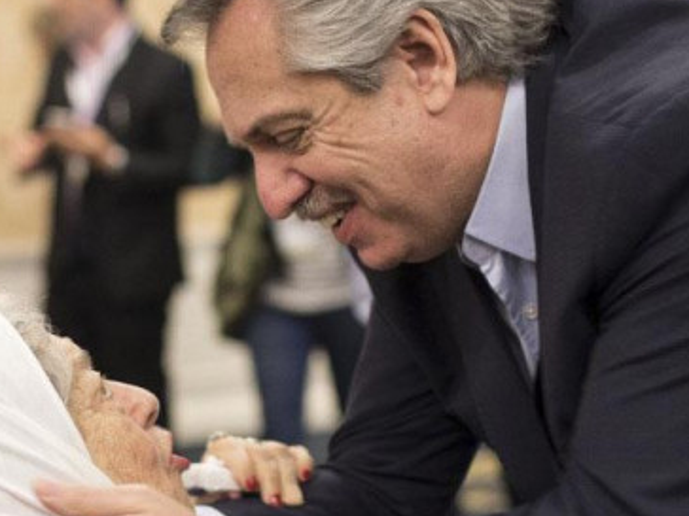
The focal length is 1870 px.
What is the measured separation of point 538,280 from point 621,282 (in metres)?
0.13

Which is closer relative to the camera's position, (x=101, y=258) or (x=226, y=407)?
(x=101, y=258)

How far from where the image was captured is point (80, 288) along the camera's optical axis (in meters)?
6.33

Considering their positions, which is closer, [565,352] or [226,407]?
[565,352]

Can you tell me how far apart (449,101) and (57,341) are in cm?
56

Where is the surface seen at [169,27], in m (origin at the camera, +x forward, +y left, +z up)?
(1.91, 0.18, 0.24)

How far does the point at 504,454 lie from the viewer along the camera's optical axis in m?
2.07

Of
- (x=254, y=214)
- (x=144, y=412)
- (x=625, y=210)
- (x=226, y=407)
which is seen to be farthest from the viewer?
(x=226, y=407)

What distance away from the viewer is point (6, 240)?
889 centimetres

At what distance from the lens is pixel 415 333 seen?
2.19m

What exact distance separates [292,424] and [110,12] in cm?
154

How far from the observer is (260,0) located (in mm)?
1815

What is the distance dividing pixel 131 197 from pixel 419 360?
13.4ft

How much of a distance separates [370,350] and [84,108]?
13.5 feet

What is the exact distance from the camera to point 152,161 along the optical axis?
6.08 m

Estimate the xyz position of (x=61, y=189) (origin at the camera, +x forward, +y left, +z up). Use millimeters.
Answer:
(6364, 961, 231)

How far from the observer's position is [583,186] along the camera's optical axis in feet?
5.74

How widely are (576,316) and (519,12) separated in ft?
1.02

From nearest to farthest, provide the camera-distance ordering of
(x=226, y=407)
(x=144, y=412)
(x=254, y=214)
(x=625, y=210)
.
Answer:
1. (x=625, y=210)
2. (x=144, y=412)
3. (x=254, y=214)
4. (x=226, y=407)

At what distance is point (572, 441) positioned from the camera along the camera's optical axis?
177 cm

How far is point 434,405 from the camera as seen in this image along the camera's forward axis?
2.33 metres

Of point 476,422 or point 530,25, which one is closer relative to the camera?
point 530,25

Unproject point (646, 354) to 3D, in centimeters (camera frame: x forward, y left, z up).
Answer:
(169, -27, -9)
